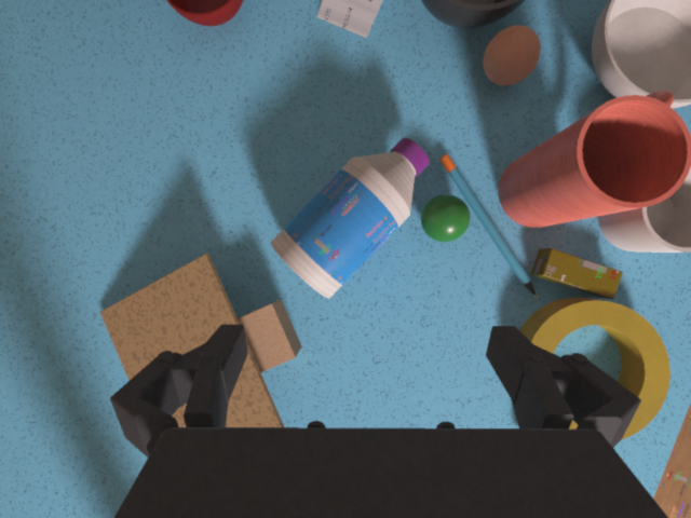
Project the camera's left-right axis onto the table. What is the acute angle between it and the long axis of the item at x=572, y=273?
~19°
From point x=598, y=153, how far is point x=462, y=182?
~9.8 cm
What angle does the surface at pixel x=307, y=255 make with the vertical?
~88°
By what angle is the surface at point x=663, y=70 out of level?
~0°
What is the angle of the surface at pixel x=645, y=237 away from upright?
~1°
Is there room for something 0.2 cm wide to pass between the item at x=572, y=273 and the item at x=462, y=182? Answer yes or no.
Yes
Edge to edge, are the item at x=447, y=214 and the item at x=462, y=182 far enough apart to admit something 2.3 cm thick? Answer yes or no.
No
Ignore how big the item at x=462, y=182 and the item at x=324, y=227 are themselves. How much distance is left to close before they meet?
~2.7 cm
